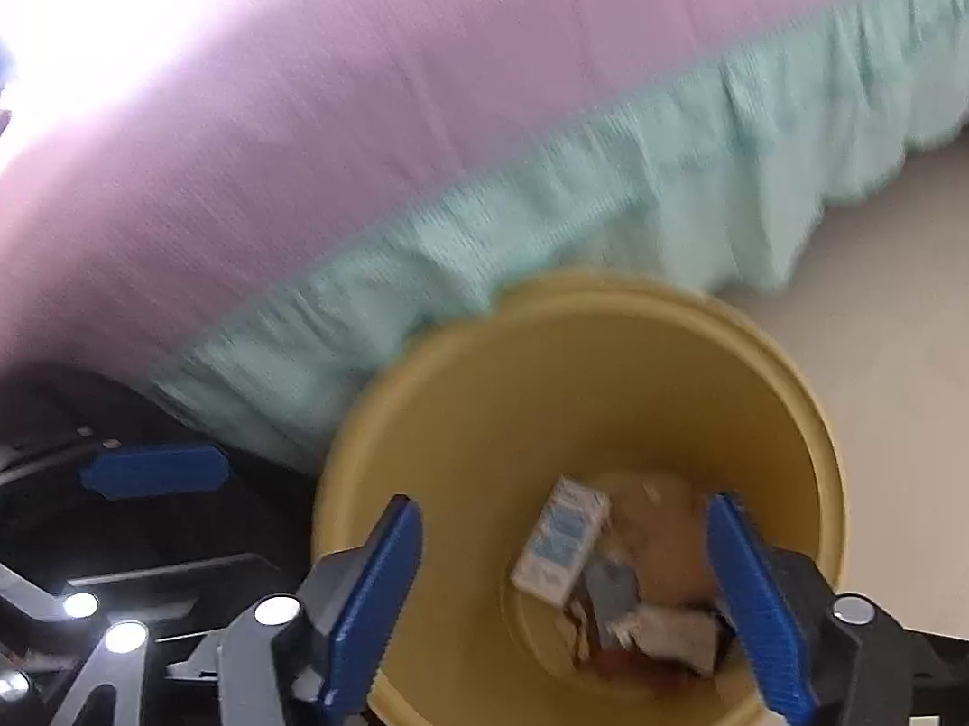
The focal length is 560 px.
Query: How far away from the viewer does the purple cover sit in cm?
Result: Approx. 22.8 cm.
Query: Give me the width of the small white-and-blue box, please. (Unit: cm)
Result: Approx. 6.0 cm.
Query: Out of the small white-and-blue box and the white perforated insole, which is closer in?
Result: The white perforated insole.
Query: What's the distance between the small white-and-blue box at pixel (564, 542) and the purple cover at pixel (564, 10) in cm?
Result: Approx. 41.8 cm.
